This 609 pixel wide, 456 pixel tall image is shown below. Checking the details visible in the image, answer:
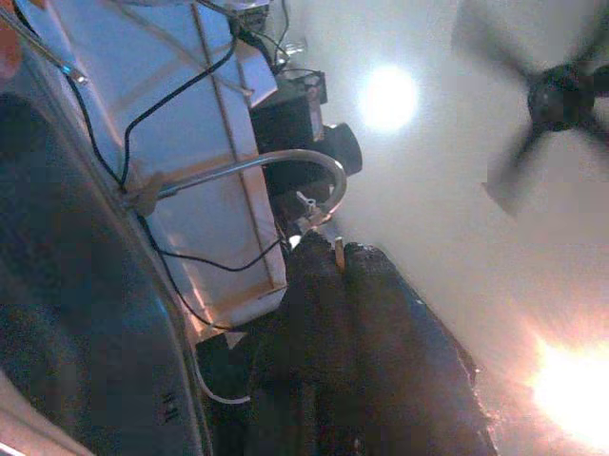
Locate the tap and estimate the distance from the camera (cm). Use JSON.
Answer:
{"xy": [303, 156], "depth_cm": 59.8}

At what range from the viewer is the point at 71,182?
0.473m

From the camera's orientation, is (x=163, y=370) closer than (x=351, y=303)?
No

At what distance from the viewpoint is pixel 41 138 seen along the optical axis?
0.423 m

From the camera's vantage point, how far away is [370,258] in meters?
0.080

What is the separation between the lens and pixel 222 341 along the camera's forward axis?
2.280 ft

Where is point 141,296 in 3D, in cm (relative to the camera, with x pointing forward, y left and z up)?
(60.4, 25.8, -10.8)

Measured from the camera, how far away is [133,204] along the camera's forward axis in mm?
555

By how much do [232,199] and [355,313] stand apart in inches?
25.51

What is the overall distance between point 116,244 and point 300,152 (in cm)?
30.3

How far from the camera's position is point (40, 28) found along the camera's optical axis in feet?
1.463

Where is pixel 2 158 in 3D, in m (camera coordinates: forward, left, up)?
(0.416, 0.330, 0.078)

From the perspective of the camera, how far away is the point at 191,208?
0.675 meters

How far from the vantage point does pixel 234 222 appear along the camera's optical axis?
72.7 centimetres

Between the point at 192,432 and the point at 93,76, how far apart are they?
505 mm

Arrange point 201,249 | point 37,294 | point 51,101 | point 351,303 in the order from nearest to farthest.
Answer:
1. point 351,303
2. point 51,101
3. point 37,294
4. point 201,249

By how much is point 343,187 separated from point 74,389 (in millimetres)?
487
